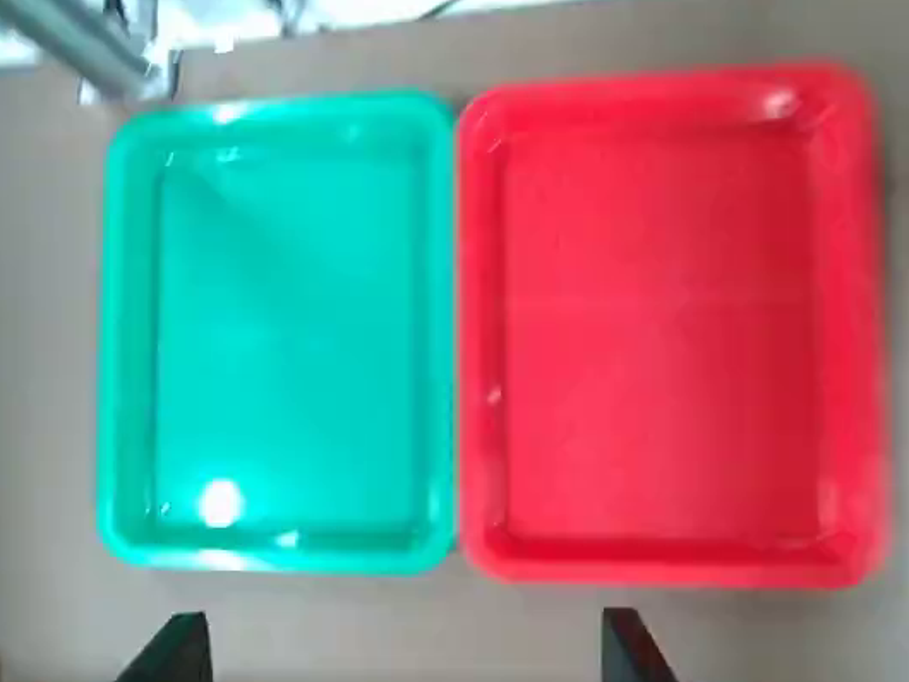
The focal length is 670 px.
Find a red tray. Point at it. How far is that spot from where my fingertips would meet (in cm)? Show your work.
Where the fingertips would meet: pixel (411, 614), depth: about 15.6 cm
Red tray: pixel (673, 348), depth: about 45.1 cm
Ahead = object depth - fingertip depth = 45.1 - 15.6 = 29.5 cm
Right of the fingertips: about 16.1 cm
Down from the fingertips: about -7.7 cm
Straight-line distance = sqrt(ahead^2 + right^2 + down^2) = sqrt(29.5^2 + 16.1^2 + (-7.7)^2) = 34.5 cm
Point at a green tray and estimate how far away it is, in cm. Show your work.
Pixel: (276, 345)
Opposite edges: (273, 101), (277, 569)
Apparent size = sqrt((277 - 273)^2 + (569 - 101)^2) = 468 px
Physical size: about 33.1 cm
Depth = focal length * physical size / apparent size = 670 * 33.1 / 468 = 47.4 cm
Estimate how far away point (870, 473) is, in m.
0.403
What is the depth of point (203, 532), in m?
0.488
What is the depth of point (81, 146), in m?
0.531
